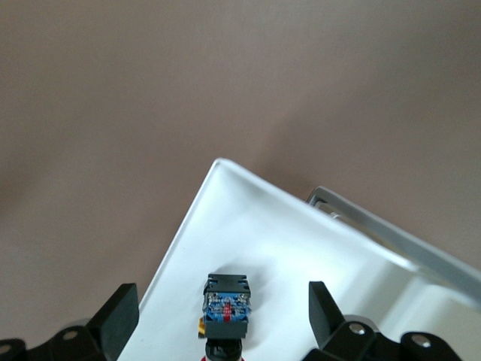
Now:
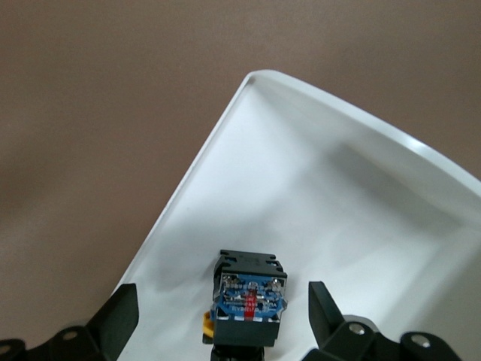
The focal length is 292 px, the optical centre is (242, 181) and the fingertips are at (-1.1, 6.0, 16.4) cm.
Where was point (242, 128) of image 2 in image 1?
[216, 194]
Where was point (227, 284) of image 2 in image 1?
[211, 299]
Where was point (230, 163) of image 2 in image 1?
[210, 217]
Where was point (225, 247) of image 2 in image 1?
[211, 272]
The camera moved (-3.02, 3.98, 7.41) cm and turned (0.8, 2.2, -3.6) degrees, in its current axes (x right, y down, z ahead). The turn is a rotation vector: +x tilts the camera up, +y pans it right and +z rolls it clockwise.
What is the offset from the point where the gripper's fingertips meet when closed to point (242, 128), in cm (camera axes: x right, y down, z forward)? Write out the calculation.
Same point in image 1: (216, 194)
Lens distortion: small
Corrected for the turn = (216, 194) rotated by (-0.8, -2.2, 3.6) degrees = (204, 196)
Parallax in y = 196 - 128 = 68 px
Pixels from centre = 196 - 181 = 15 px
Depth = (focal length · move down - pixels from centre · move ahead) / parallax = (292 · 3.98 - 15 · 7.41) / 68 = (1162.16 - 111.15) / 68 = 1051.01 / 68 = 15.5 cm
Right of the camera = (x - centre x) · depth / focal length = (242 - 242) · 15.5 / 292 = 0.0 cm
Down from the camera = (y - centre y) · depth / focal length = (128 - 181) · 15.5 / 292 = -2.8 cm
From the fingertips = (right, down, depth) - fingertips = (0.0, -2.8, 15.5) - (-1.1, 6.0, 16.4) = (1.1, -8.8, -0.9) cm
Between the fingers? no
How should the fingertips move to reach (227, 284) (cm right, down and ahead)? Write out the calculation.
Same point in image 1: (211, 299)
Lens distortion: small
Corrected for the turn = (211, 299) rotated by (-0.8, -2.2, 3.6) degrees = (192, 302)
Parallax in x = 192 - 227 = -35 px
Pixels from centre = 192 - 242 = -50 px
Depth = (focal length · move right - pixels from centre · move ahead) / parallax = (292 · (-3.02) - (-50) · 7.41) / (-35) = (-881.84 - (-370.5)) / (-35) = -511.34 / (-35) = 14.6 cm
Right of the camera = (x - centre x) · depth / focal length = (227 - 242) · 14.6 / 292 = -0.8 cm
Down from the camera = (y - centre y) · depth / focal length = (284 - 181) · 14.6 / 292 = 5.1 cm
From the fingertips = (right, down, depth) - fingertips = (-0.8, 5.1, 14.6) - (-1.1, 6.0, 16.4) = (0.3, -0.9, -1.8) cm
Between the fingers? maybe
